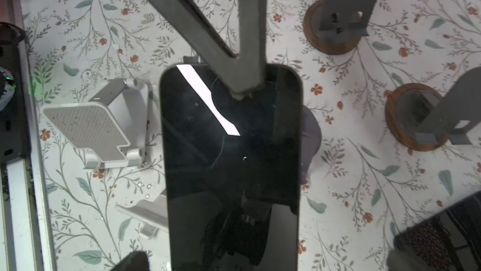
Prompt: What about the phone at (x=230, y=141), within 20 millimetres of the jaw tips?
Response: nope

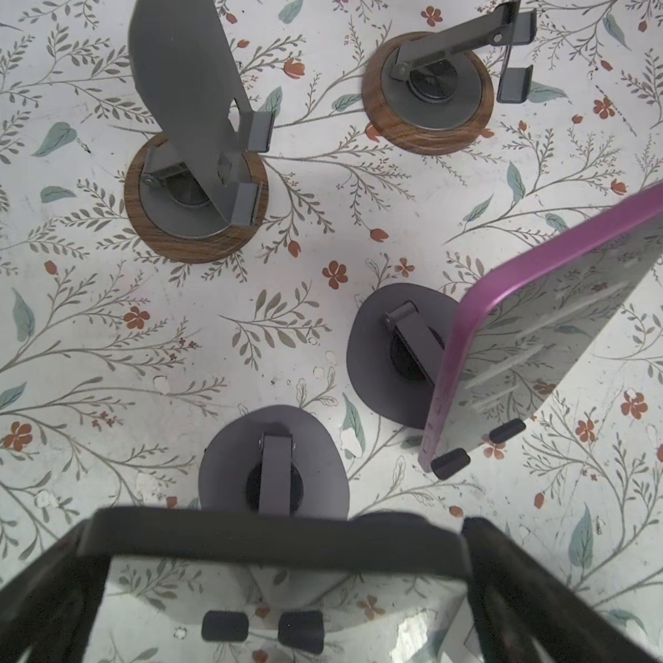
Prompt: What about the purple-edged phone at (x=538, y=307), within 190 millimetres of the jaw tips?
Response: yep

